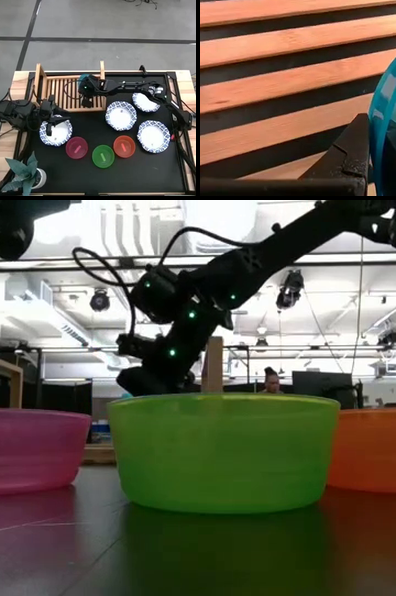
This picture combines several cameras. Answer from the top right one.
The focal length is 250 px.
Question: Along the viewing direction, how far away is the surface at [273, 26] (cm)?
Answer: 15.7 centimeters

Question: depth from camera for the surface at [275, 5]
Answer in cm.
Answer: 15.8 centimeters

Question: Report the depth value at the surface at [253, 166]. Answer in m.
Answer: 0.136 meters

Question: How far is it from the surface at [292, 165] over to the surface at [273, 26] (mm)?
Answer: 81 millimeters

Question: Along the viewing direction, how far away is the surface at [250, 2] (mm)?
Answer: 158 millimeters

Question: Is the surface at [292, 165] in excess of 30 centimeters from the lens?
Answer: no

